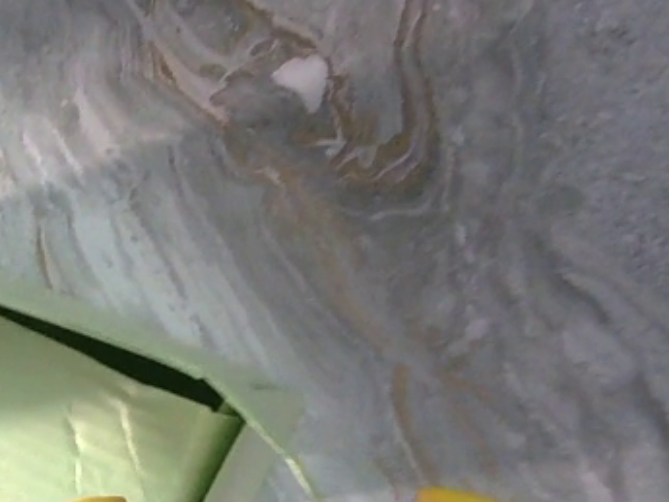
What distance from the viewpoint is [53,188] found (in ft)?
0.874

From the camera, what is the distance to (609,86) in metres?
0.265

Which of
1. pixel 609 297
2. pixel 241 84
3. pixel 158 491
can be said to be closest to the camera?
pixel 158 491

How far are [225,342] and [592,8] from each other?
172 millimetres

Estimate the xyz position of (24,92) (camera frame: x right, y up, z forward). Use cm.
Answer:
(-11.7, 6.0, 27.5)

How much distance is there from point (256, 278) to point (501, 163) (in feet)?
0.298

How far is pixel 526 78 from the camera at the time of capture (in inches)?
10.49

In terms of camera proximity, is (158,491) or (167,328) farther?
(167,328)

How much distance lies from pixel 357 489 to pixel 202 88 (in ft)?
0.487

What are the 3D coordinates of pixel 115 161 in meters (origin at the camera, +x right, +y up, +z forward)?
(-0.079, 0.032, 0.267)

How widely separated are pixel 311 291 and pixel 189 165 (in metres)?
0.063

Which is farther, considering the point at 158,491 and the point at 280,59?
the point at 280,59

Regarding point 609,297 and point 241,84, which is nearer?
point 609,297

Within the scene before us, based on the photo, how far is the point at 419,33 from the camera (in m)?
0.272

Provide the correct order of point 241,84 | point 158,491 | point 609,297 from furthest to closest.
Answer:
1. point 241,84
2. point 609,297
3. point 158,491

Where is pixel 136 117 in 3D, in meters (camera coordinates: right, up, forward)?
(-0.072, 0.049, 0.271)

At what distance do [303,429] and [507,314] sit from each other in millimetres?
75

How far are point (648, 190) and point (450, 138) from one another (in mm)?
66

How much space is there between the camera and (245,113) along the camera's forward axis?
0.269 m

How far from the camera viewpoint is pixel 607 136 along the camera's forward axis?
0.855 feet

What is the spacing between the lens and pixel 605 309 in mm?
249

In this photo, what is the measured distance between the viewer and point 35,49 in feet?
0.914

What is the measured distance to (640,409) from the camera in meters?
0.242
